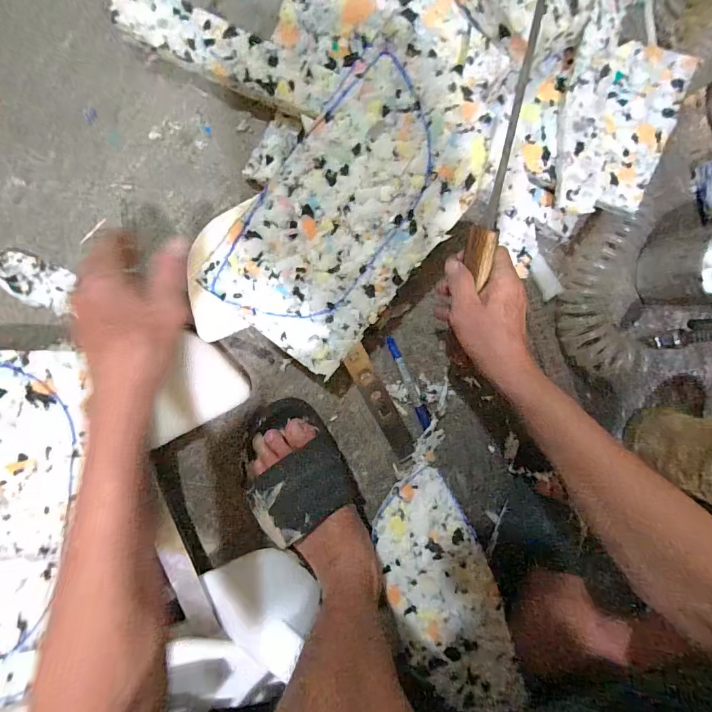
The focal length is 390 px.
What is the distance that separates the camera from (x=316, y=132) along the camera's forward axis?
36.8 cm

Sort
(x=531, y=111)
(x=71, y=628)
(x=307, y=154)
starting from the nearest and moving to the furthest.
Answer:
1. (x=71, y=628)
2. (x=307, y=154)
3. (x=531, y=111)

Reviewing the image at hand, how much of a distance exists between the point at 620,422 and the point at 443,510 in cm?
29.4

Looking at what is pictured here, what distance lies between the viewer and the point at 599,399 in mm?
538

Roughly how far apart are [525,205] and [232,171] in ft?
1.079

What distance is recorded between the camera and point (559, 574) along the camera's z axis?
47.3cm

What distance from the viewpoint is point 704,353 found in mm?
557

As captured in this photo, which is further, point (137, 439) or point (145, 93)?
point (145, 93)

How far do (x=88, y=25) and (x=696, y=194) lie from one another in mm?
731

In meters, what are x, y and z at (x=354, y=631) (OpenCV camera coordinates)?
(-0.001, 0.205, 0.291)

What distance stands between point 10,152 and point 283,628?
1.885 ft

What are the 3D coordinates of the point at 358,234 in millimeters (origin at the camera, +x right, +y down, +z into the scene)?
(2, -123, 396)

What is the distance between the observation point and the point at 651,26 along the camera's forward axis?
0.477 meters

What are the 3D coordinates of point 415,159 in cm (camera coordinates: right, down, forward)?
(5.8, -19.1, 38.1)

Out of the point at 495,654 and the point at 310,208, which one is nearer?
the point at 310,208

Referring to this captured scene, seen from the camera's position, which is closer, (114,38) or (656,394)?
(114,38)

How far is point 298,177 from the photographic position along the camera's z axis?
377 mm

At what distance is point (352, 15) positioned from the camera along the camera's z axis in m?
0.393

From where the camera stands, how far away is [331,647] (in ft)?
0.862

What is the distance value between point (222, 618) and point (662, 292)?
2.108 ft

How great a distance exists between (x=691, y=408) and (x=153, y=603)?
2.277 feet

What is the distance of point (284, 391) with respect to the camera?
0.466 metres

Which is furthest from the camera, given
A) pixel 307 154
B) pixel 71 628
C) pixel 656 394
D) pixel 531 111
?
pixel 656 394
